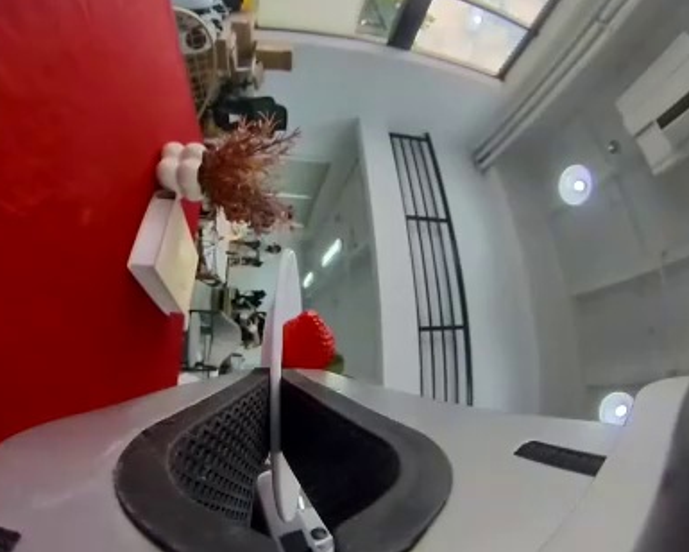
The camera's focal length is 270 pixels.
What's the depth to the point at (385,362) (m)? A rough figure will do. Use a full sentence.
The point at (385,362) is at a depth of 3.2 m.
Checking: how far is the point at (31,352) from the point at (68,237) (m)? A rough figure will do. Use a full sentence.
The point at (68,237) lies at a distance from the point at (31,352) of about 0.1 m.
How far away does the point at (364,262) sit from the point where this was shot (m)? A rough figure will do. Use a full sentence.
The range from the camera to the point at (364,262) is 4.2 m.
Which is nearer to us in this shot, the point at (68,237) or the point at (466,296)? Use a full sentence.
Measured from the camera, the closer of the point at (68,237) and the point at (466,296) is the point at (68,237).
